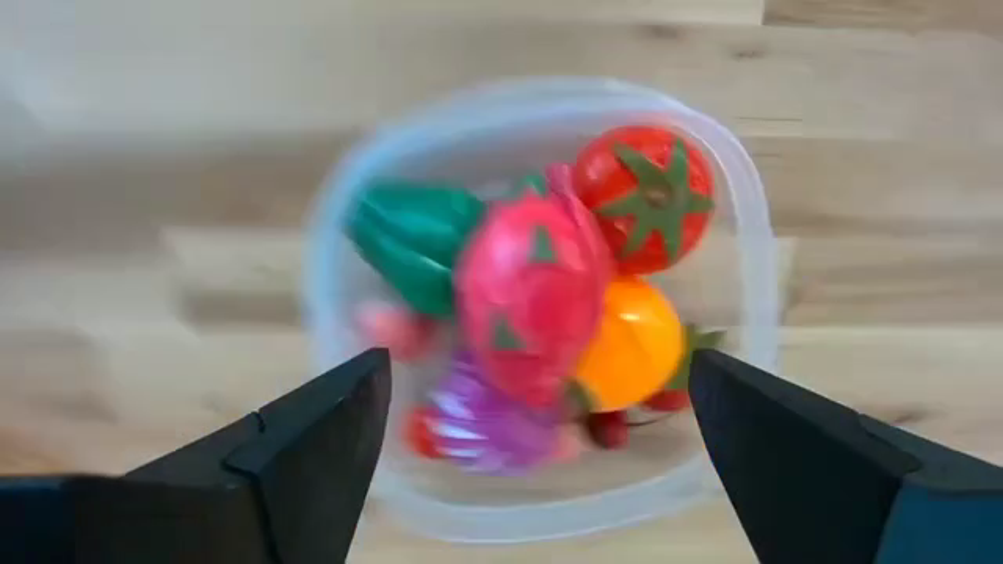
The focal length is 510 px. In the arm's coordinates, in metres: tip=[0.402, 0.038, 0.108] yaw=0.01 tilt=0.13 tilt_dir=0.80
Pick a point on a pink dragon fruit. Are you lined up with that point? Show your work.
Pink dragon fruit: pixel (530, 298)
Where the gripper would land: (525, 312)
Error right in the picture ≈ 0.001 m
Error up in the picture ≈ 0.005 m
Picture right, in the arm's axes = (cos(yaw), sin(yaw)) = (cos(0.01), sin(0.01)) = (1.000, 0.010)
Picture up, in the arm's axes = (-sin(yaw), cos(yaw)) = (-0.010, 1.000)
Move = error right × picture right + error up × picture up = 0.001 × (1.000, 0.010) + 0.005 × (-0.010, 1.000) = (0.001, 0.005) m
Target = tip + move = (0.402, 0.038) + (0.001, 0.005) = (0.403, 0.043) m
Length of the move = √(0.001² + 0.005²) = 0.005 m
Lined up (within 0.02 m)? 0.005 < 0.02, so yes
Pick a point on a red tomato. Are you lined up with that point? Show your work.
Red tomato: pixel (643, 198)
Where the gripper would land: (525, 312)
Error right in the picture ≈ 0.042 m
Error up in the picture ≈ 0.033 m
Picture right, in the arm's axes = (cos(yaw), sin(yaw)) = (cos(0.01), sin(0.01)) = (1.000, 0.010)
Picture up, in the arm's axes = (-sin(yaw), cos(yaw)) = (-0.010, 1.000)
Move = error right × picture right + error up × picture up = 0.042 × (1.000, 0.010) + 0.033 × (-0.010, 1.000) = (0.042, 0.033) m
Target = tip + move = (0.402, 0.038) + (0.042, 0.033) = (0.444, 0.071) m
Length of the move = √(0.042² + 0.033²) = 0.053 m
Lined up (within 0.02 m)? 0.053 ≥ 0.02, so no
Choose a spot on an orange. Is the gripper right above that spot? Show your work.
Orange: pixel (629, 345)
Where the gripper would land: (525, 312)
Error right in the picture ≈ 0.041 m
Error up in the picture ≈ -0.020 m
Picture right, in the arm's axes = (cos(yaw), sin(yaw)) = (cos(0.01), sin(0.01)) = (1.000, 0.010)
Picture up, in the arm's axes = (-sin(yaw), cos(yaw)) = (-0.010, 1.000)
Move = error right × picture right + error up × picture up = 0.041 × (1.000, 0.010) + (-0.020) × (-0.010, 1.000) = (0.041, -0.020) m
Target = tip + move = (0.402, 0.038) + (0.041, -0.020) = (0.443, 0.018) m
Length of the move = √(0.041² + (-0.020)²) = 0.046 m
Lined up (within 0.02 m)? 0.046 ≥ 0.02, so no
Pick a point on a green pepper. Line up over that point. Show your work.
Green pepper: pixel (411, 237)
Where the gripper would land: (525, 312)
Error right in the picture ≈ -0.037 m
Error up in the picture ≈ 0.018 m
Picture right, in the arm's axes = (cos(yaw), sin(yaw)) = (cos(0.01), sin(0.01)) = (1.000, 0.010)
Picture up, in the arm's axes = (-sin(yaw), cos(yaw)) = (-0.010, 1.000)
Move = error right × picture right + error up × picture up = -0.037 × (1.000, 0.010) + 0.018 × (-0.010, 1.000) = (-0.037, 0.018) m
Target = tip + move = (0.402, 0.038) + (-0.037, 0.018) = (0.365, 0.056) m
Length of the move = √((-0.037)² + 0.018²) = 0.041 m
Lined up before moving (within 0.02 m)? 0.041 ≥ 0.02, so no
